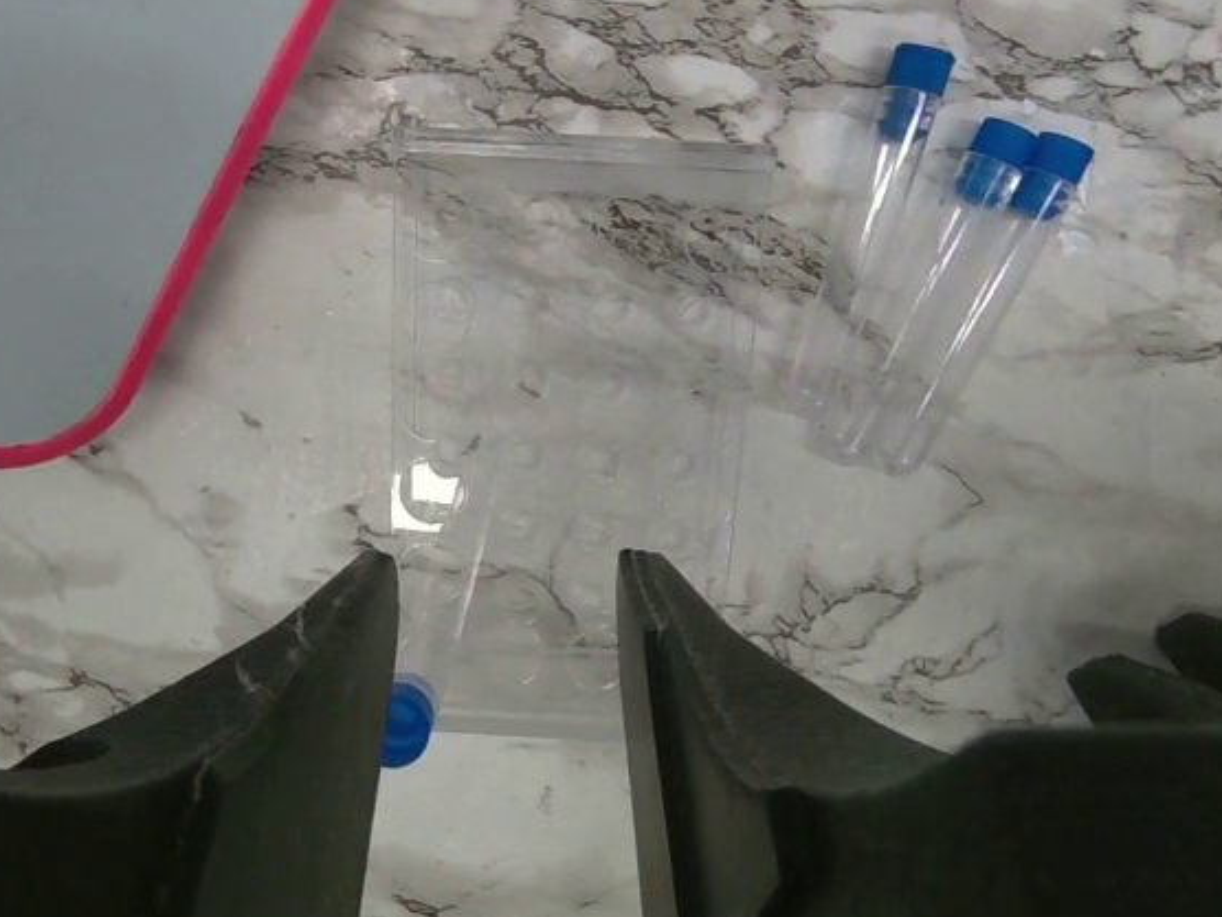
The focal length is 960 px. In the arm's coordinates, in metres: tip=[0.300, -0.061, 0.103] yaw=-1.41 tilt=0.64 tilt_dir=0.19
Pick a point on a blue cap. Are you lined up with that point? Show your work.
Blue cap: at (1064, 155)
Spot straight below the gripper: (532, 445)
Offset right in the picture ≈ 0.116 m
Offset up in the picture ≈ 0.067 m
Picture right, in the arm's axes = (cos(yaw), sin(yaw)) = (cos(-1.41), sin(-1.41)) = (0.160, -0.987)
Picture up, in the arm's axes = (-sin(yaw), cos(yaw)) = (0.987, 0.160)
Move = offset right × picture right + offset up × picture up = 0.116 × (0.160, -0.987) + 0.067 × (0.987, 0.160) = (0.085, -0.104) m
Target = tip + move = (0.300, -0.061) + (0.085, -0.104) = (0.385, -0.165) m
Length of the move = √(0.085² + (-0.104)²) = 0.134 m
Lined up (within 0.02 m)? 0.134 ≥ 0.02, so no
